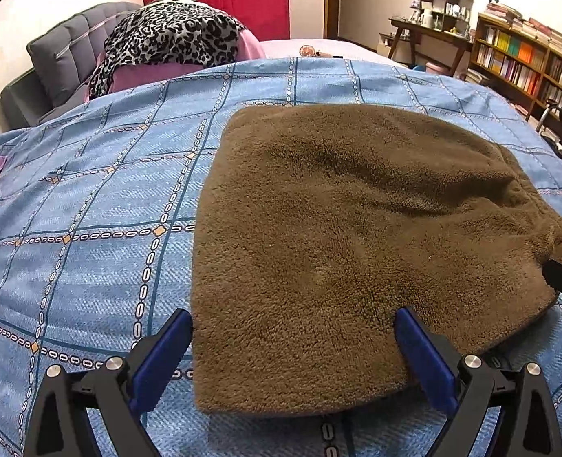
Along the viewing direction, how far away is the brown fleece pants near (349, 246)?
4.9 inches

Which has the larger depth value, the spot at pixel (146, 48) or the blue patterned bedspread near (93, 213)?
the spot at pixel (146, 48)

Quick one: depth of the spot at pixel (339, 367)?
3.5 inches

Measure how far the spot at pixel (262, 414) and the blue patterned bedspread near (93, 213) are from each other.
11.0 inches

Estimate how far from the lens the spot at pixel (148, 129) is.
14.5 inches

